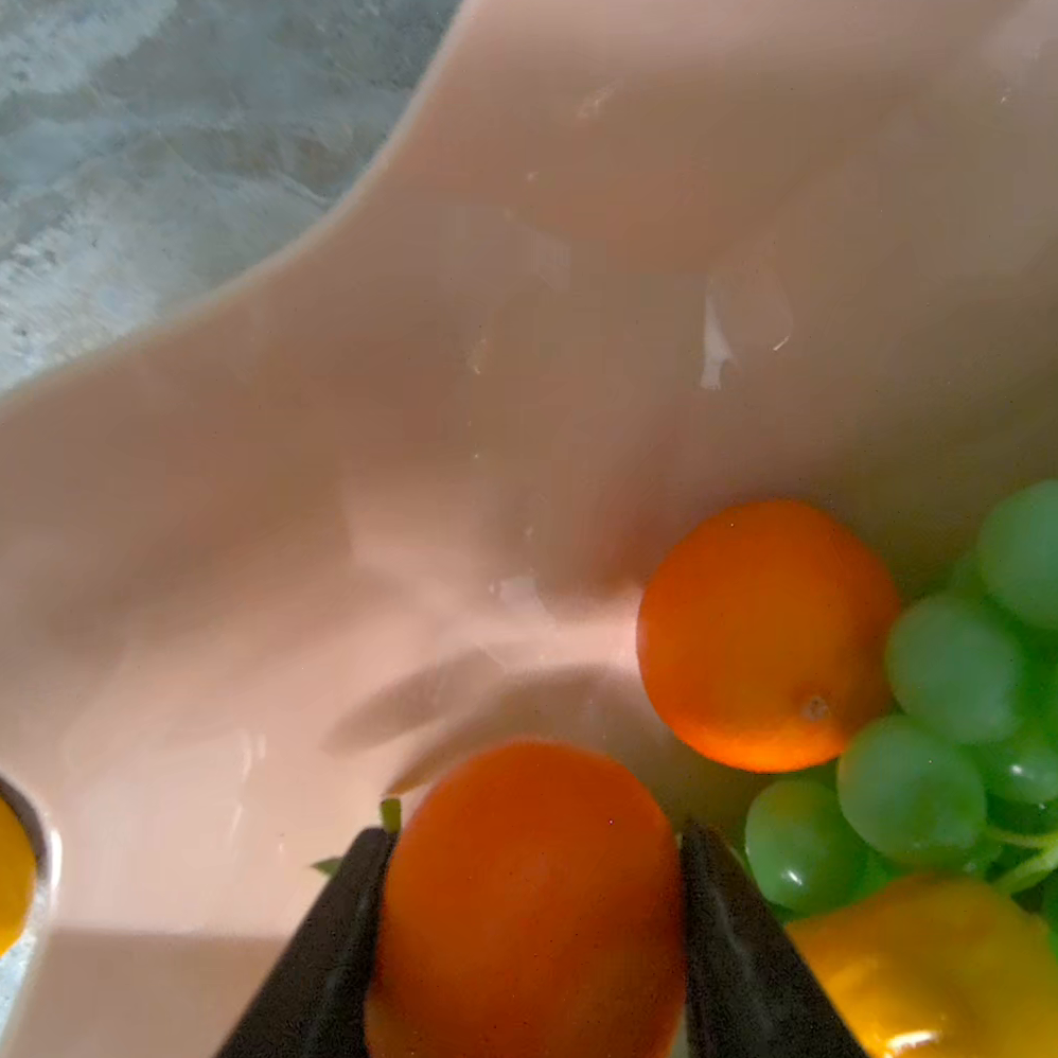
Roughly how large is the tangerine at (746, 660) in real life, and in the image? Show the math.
Real size ≈ 3.9 cm
Edge pixels: (674, 733), (864, 544)
Apparent size = √((864 − 674)² + (733 − 544)²) = 268 px
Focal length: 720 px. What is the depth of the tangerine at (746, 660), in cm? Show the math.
Distance from the camera = focal length × real size / apparent size = 720 × 3.9 / 268 = 10.5 cm
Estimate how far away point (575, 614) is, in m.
0.13
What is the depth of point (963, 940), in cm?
8.9
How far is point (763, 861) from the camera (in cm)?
11.4
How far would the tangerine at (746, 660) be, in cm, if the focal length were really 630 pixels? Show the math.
Distance from the camera = focal length × real size / apparent size = 630 × 3.9 / 268 = 9.2 cm
